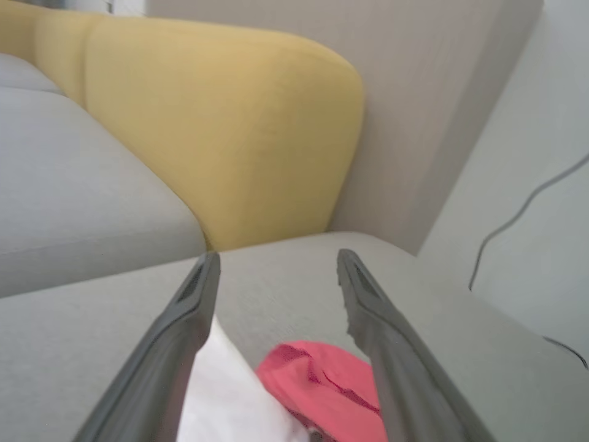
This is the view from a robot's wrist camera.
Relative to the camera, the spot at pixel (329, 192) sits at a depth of 0.693 m.
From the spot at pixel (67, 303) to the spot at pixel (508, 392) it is 0.453 m.
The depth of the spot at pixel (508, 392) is 0.312 m.
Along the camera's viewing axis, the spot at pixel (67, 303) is 0.261 m out.
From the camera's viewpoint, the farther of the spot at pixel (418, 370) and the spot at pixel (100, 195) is the spot at pixel (100, 195).
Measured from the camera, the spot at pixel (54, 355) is 0.207 m away.
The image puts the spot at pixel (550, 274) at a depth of 0.712 m.
